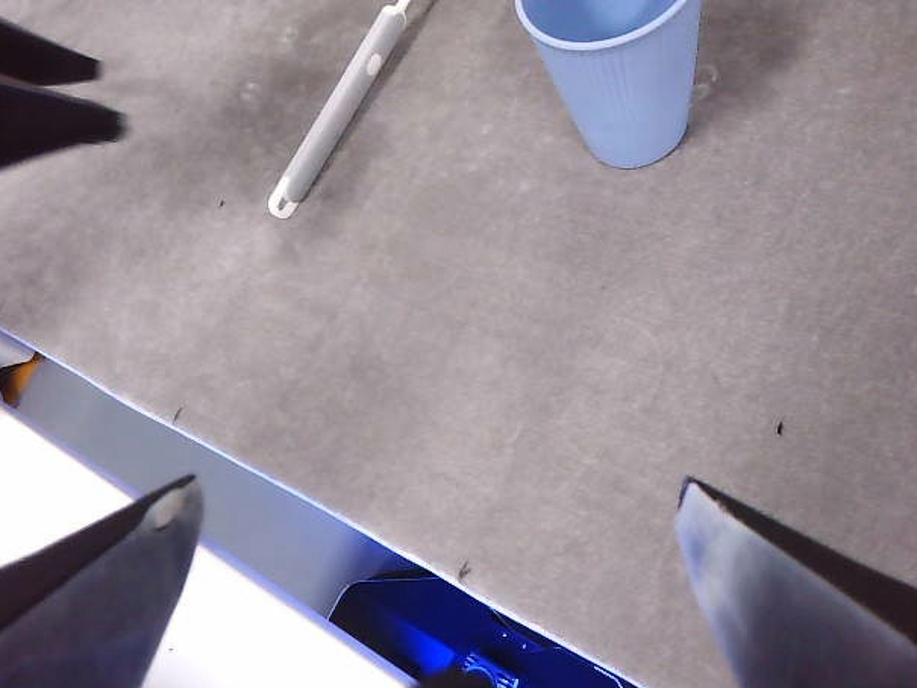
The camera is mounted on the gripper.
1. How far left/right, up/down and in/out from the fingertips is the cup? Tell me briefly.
75 millimeters right, 88 millimeters up and 204 millimeters forward from the fingertips.
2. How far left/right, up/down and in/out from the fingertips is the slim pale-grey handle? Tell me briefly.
40 millimeters left, 109 millimeters up and 395 millimeters forward from the fingertips.
